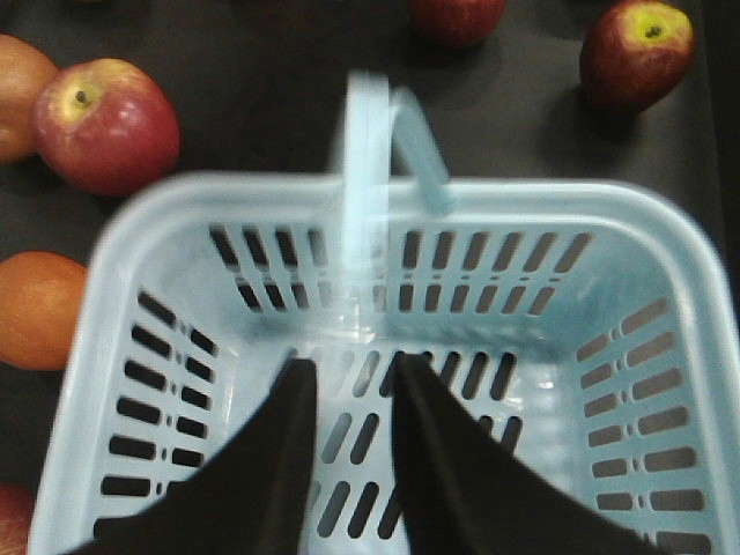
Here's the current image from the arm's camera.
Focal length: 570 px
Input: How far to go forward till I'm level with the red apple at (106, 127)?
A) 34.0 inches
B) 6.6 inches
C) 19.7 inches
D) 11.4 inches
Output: D
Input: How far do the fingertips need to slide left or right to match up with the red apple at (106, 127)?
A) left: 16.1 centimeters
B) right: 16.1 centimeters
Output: A
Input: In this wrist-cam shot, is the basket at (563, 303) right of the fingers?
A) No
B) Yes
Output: B
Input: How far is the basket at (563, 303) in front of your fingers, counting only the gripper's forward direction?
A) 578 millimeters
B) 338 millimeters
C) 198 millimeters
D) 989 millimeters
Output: C
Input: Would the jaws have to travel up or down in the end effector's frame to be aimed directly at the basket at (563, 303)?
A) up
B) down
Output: B
